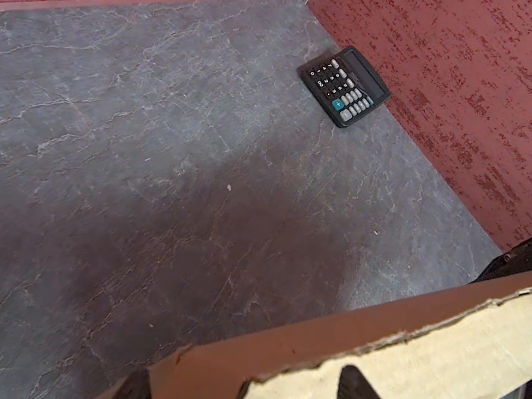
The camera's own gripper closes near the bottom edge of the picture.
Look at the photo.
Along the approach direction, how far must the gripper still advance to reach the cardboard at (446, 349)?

66 mm

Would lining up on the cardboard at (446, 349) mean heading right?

yes

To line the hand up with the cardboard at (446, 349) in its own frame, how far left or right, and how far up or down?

103 mm right, 67 mm down

